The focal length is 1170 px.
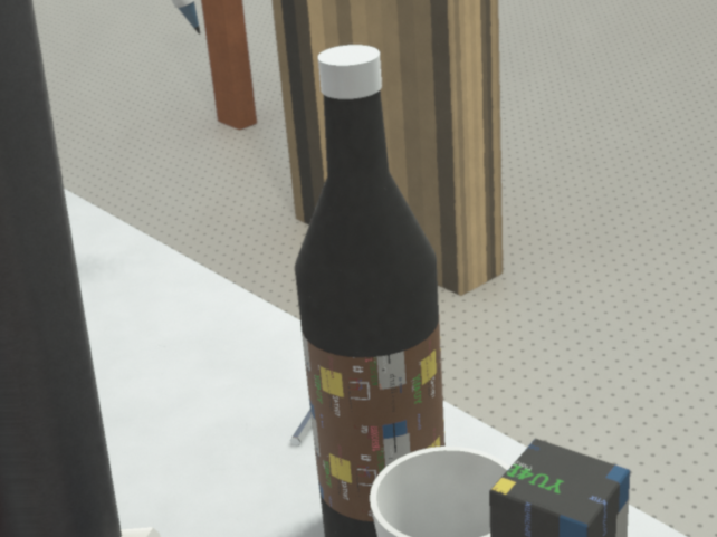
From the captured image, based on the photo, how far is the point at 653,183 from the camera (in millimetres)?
2849

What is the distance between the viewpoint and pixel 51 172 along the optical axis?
461 mm

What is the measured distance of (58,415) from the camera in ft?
1.580

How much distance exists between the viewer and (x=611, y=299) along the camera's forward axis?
93.88 inches

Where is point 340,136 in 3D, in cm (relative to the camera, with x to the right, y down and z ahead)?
(-0.9, -6.5, 57.3)

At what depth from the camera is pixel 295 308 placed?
244.7 centimetres

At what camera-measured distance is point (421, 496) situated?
0.608 m

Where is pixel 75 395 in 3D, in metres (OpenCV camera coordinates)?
(-0.117, 0.053, 0.485)

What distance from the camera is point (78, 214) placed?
114.0cm

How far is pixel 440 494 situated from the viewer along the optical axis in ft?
2.001

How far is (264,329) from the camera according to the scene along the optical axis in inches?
36.47

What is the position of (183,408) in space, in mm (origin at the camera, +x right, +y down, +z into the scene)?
(-125, 100, 840)

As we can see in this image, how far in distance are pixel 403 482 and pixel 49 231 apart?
23.5 centimetres
